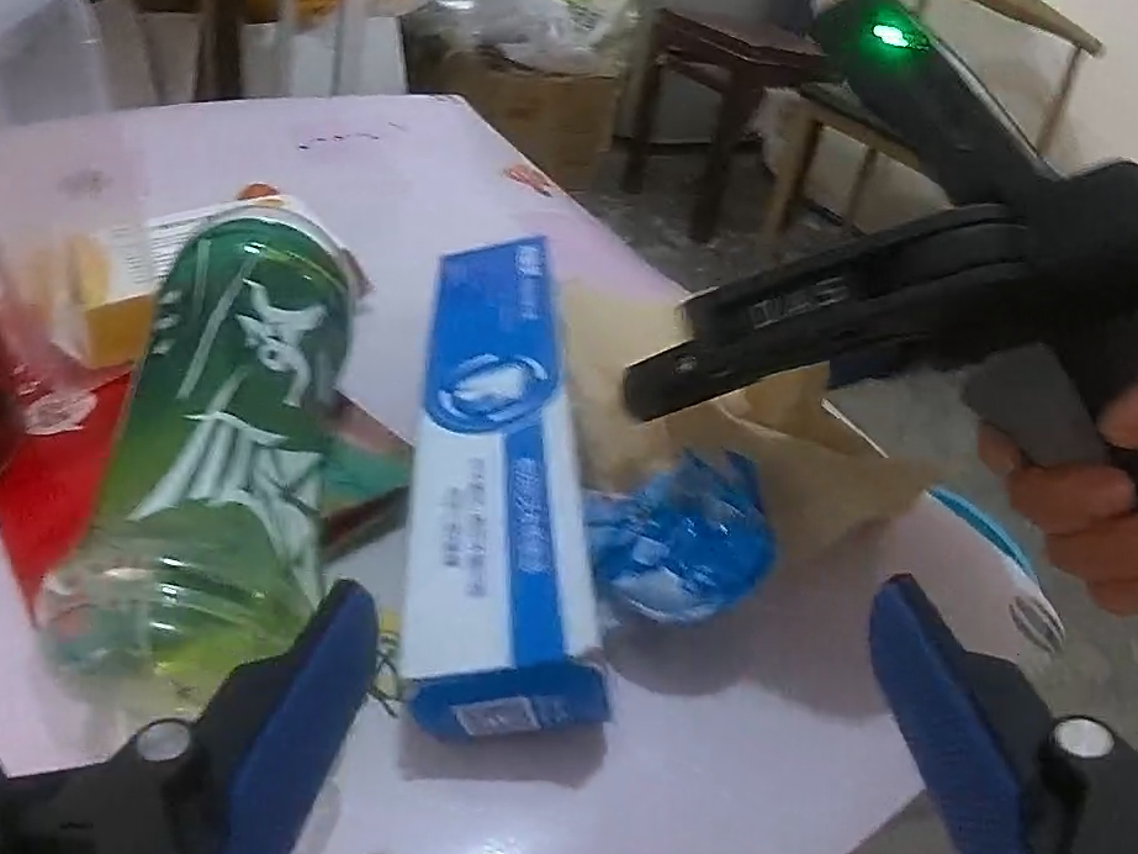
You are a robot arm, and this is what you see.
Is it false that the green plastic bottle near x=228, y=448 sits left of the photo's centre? No
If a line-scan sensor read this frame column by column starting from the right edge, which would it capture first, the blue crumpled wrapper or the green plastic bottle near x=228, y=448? The blue crumpled wrapper
